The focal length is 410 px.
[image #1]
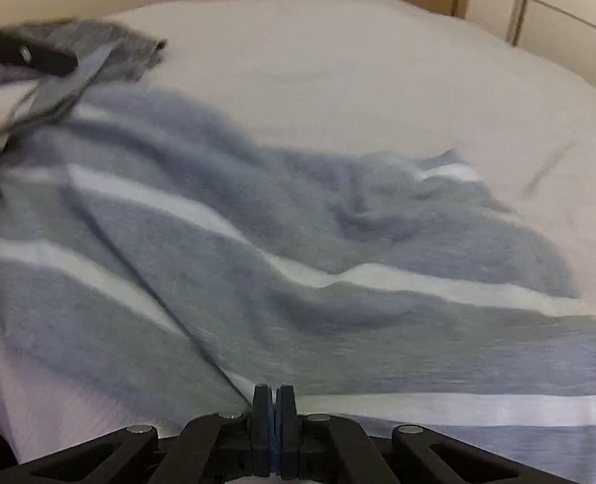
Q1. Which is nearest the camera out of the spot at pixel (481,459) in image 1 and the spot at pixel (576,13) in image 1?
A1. the spot at pixel (481,459) in image 1

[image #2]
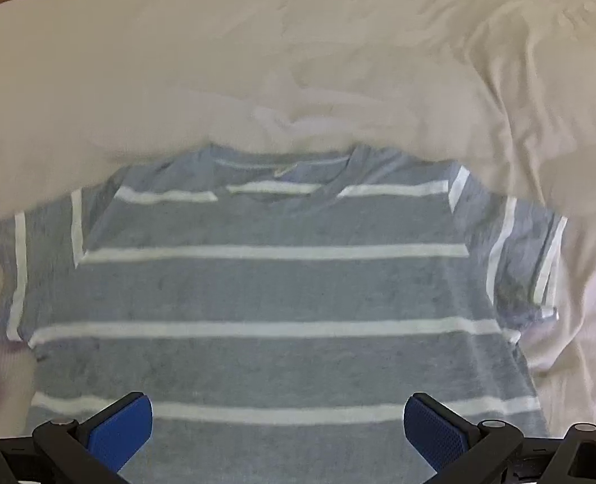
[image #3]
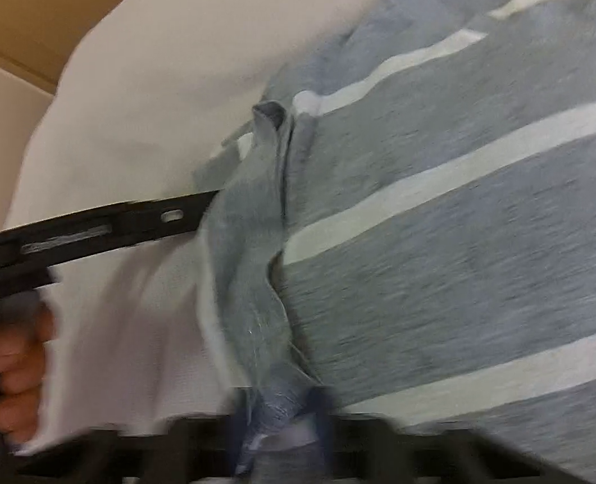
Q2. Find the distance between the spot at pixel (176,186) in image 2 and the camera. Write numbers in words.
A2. seventeen inches

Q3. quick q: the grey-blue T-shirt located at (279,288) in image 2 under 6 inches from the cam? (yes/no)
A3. no

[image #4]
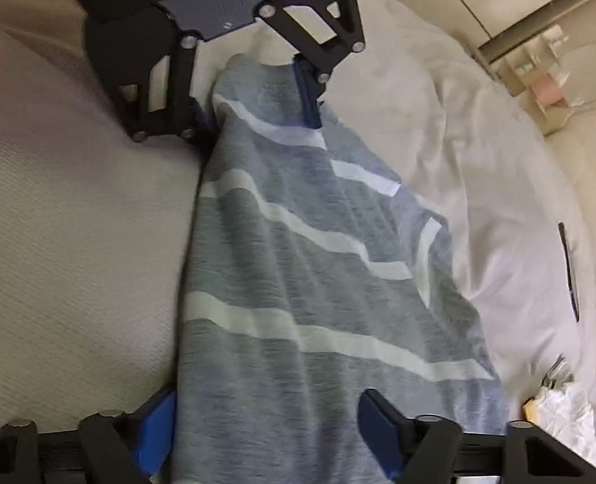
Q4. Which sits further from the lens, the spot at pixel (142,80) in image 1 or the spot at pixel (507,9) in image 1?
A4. the spot at pixel (507,9) in image 1

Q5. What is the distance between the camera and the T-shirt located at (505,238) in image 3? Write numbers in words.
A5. five inches

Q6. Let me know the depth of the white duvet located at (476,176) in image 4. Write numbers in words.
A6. twenty inches

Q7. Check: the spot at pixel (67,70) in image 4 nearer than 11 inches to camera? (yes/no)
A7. yes

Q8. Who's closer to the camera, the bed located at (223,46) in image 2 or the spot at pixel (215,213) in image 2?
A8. the spot at pixel (215,213) in image 2

